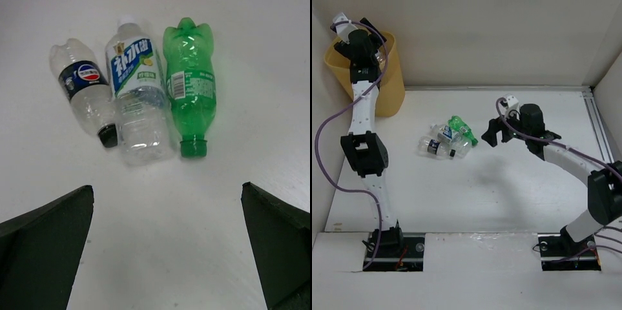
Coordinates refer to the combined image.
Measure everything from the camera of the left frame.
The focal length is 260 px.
Need the green bottle seen at (190, 97)'s length.
(A) 33 centimeters
(B) 16 centimeters
B
Compared to 12 centimeters, is the green bottle seen at (190, 97) wider?
(A) Yes
(B) No
B
